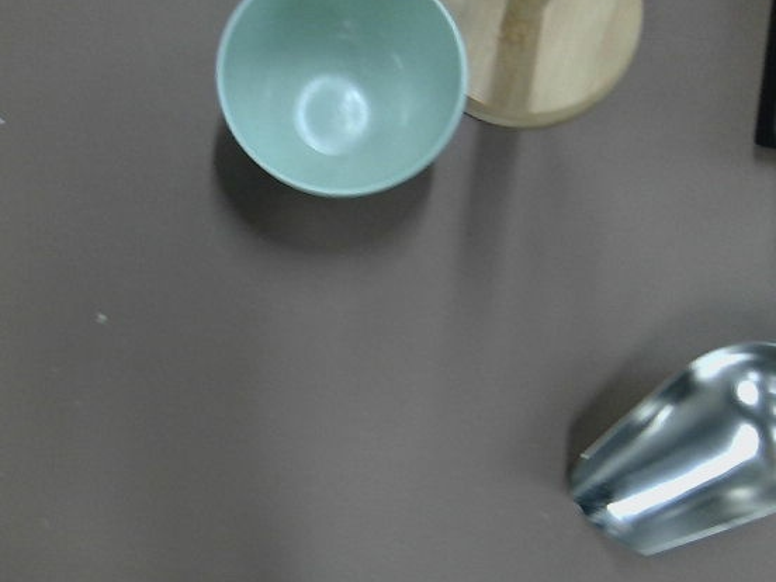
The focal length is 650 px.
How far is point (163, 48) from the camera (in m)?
0.405
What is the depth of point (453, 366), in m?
0.398
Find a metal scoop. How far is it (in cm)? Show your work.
Pixel: (681, 473)
Edge pixels: (662, 386), (712, 534)
Size in the image = sqrt((712 - 662)^2 + (534 - 386)^2) = 156 px
Real size ≈ 9.0 cm
Distance from the camera = focal length * real size / size in the image = 650 * 9.0 / 156 = 37.5 cm
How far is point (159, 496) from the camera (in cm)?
38.8
